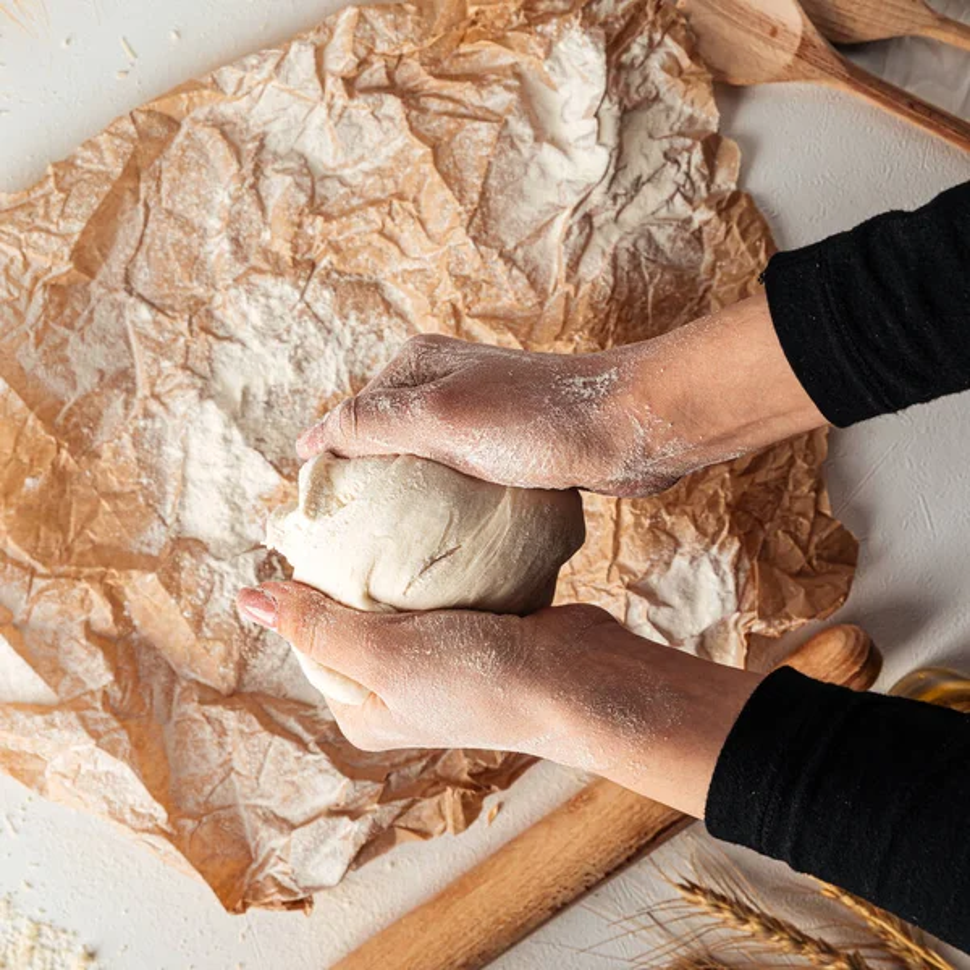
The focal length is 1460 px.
- distance camera the wooden rolling pin
Answer in cm. No need to be exact.
- 77 cm
- Where along the depth axis is the ball of dough, counting from the camera? Answer in cm. No need to be exact.
- 62 cm
- Give me the depth of point (906,807). Answer in cm. No need to be exact.
- 52 cm
- Compute the depth of point (818,2) in camera coordinates. Answer in cm. No need to be exact.
- 77 cm
